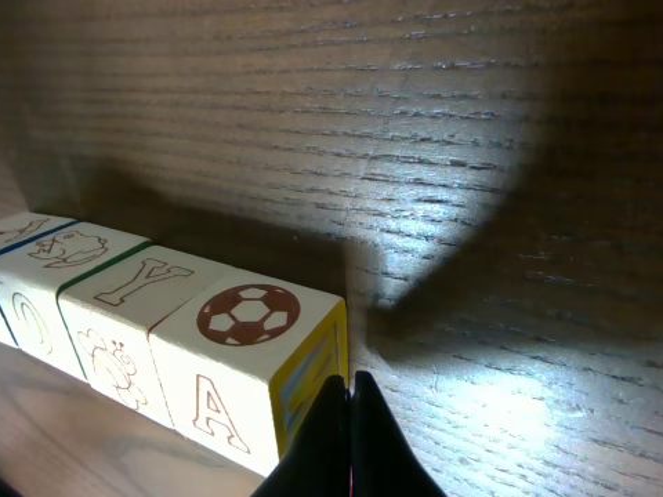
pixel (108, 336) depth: 10 cm
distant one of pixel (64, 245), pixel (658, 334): pixel (64, 245)
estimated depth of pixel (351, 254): 9 cm
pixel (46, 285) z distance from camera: 11 cm
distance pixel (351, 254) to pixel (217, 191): 4 cm
